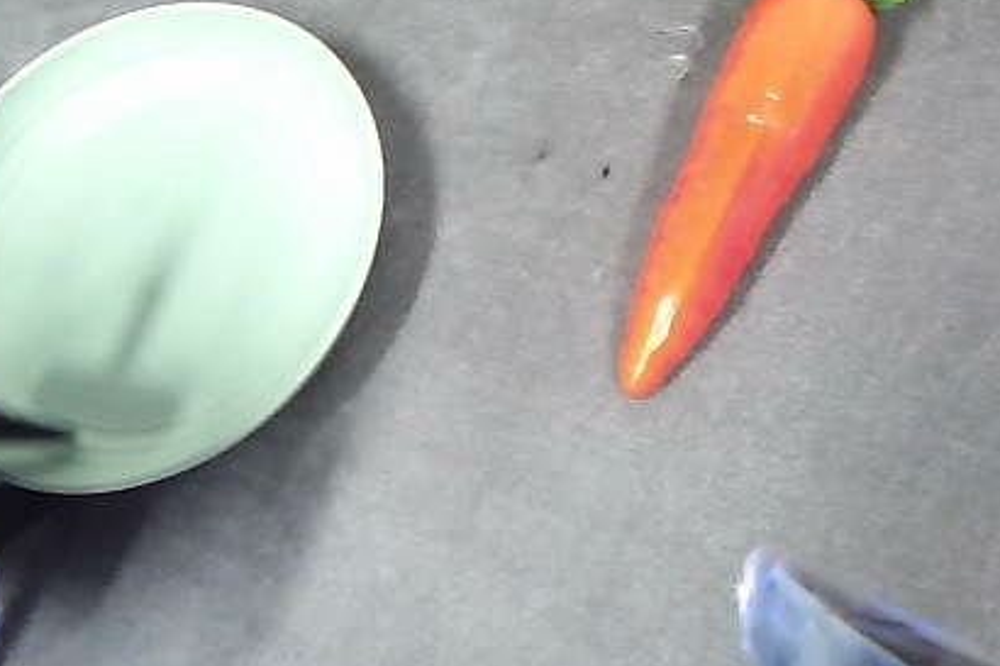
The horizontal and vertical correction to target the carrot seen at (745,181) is 11cm to the right and 1cm up.
